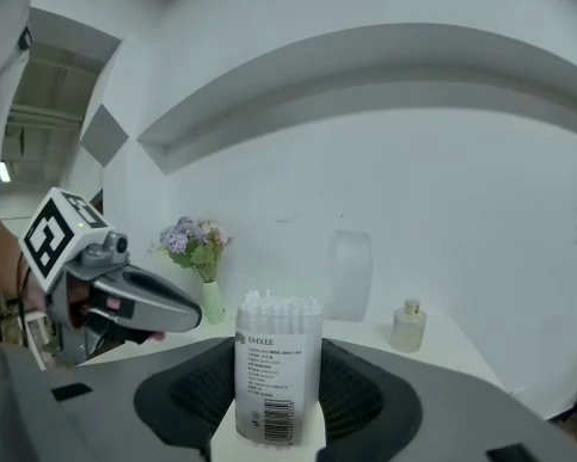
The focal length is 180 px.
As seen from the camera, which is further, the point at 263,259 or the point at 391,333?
the point at 263,259

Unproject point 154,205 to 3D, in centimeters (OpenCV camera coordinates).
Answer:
(-61.0, -13.1, 71.2)

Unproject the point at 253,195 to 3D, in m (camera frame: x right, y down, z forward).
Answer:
(-0.113, -0.119, 0.586)

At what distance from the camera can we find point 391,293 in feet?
1.43

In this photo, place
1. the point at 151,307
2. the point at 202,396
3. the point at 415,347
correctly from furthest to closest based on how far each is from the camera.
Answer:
1. the point at 415,347
2. the point at 151,307
3. the point at 202,396

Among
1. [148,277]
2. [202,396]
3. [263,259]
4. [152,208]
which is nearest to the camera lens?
[202,396]

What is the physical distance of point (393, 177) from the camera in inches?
17.24

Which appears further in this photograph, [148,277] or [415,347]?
[415,347]

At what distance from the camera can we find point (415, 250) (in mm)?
419

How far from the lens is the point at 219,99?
0.54 m

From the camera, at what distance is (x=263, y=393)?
6.5 centimetres

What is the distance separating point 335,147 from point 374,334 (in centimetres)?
49.9

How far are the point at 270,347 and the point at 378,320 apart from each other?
476 millimetres

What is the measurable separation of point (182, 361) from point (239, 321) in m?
0.03

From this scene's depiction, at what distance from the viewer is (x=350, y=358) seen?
0.07 metres

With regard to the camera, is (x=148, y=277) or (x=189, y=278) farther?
(x=189, y=278)

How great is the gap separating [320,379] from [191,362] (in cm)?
6.6

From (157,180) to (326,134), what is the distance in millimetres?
761

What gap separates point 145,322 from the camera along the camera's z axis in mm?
113

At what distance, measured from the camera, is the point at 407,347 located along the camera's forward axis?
11.26 inches

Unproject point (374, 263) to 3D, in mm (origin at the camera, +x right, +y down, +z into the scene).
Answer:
(231, 82, 456)

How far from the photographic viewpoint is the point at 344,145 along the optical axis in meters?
0.48

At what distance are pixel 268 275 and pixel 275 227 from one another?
15.7cm
